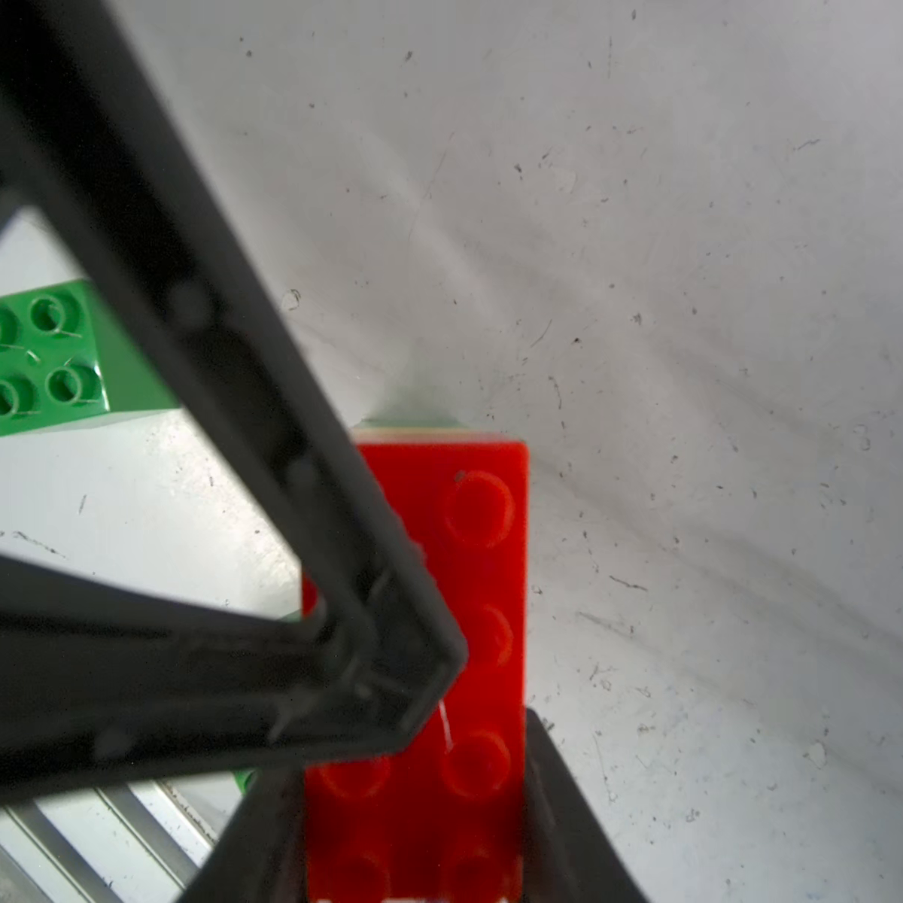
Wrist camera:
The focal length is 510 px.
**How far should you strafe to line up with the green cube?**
8.6 cm to the left.

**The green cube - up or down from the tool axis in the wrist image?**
Up.

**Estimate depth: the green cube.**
12.3 cm.

